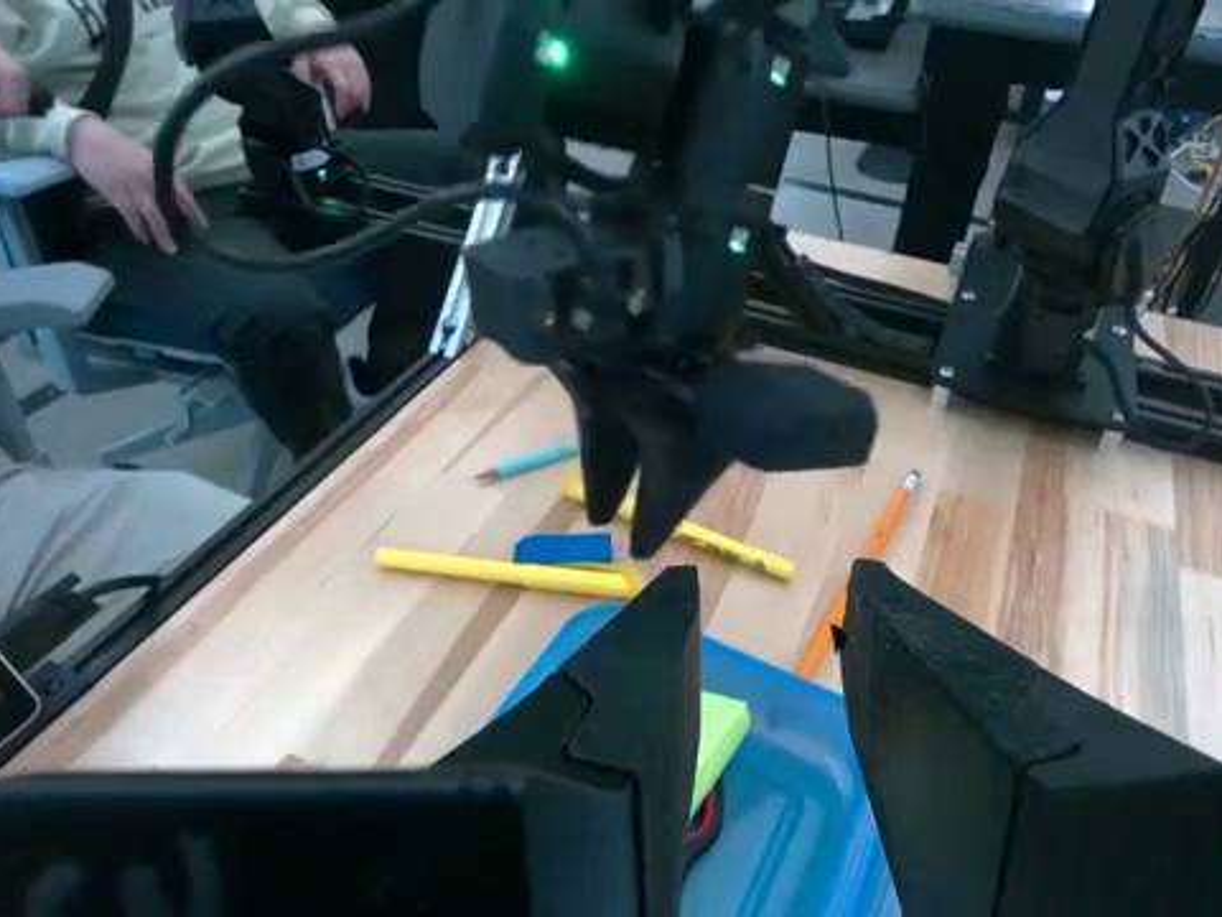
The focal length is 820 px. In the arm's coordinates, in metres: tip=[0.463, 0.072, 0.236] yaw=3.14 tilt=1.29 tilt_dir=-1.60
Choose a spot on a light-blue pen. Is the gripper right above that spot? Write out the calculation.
Light-blue pen: at (525, 459)
Going straight down, the gripper lands: below the image
Error right in the image ≈ -0.095 m
Error up in the image ≈ 0.316 m
Image right, in the arm's axes = (cos(yaw), sin(yaw)) = (cos(3.14), sin(3.14)) = (-1.000, 0.002)
Image up, in the arm's axes = (-sin(yaw), cos(yaw)) = (-0.002, -1.000)
Move = error right · image right + error up · image up = -0.095 · (-1.000, 0.002) + 0.316 · (-0.002, -1.000) = (0.094, -0.316) m
New position = tip + move = (0.463, 0.072) + (0.094, -0.316) = (0.557, -0.244) m
Length of the move = √(0.094² + (-0.316)²) = 0.330 m
Lined up (within 0.02 m)? 0.330 ≥ 0.02, so no
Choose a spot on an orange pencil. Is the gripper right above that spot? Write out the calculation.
Orange pencil: at (877, 531)
Going straight down, the gripper lands: below the image
Error right in the image ≈ 0.110 m
Error up in the image ≈ 0.273 m
Image right, in the arm's axes = (cos(yaw), sin(yaw)) = (cos(3.14), sin(3.14)) = (-1.000, 0.002)
Image up, in the arm's axes = (-sin(yaw), cos(yaw)) = (-0.002, -1.000)
Move = error right · image right + error up · image up = 0.110 · (-1.000, 0.002) + 0.273 · (-0.002, -1.000) = (-0.111, -0.273) m
New position = tip + move = (0.463, 0.072) + (-0.111, -0.273) = (0.352, -0.201) m
Length of the move = √((-0.111)² + (-0.273)²) = 0.295 m
Lined up (within 0.02 m)? 0.295 ≥ 0.02, so no
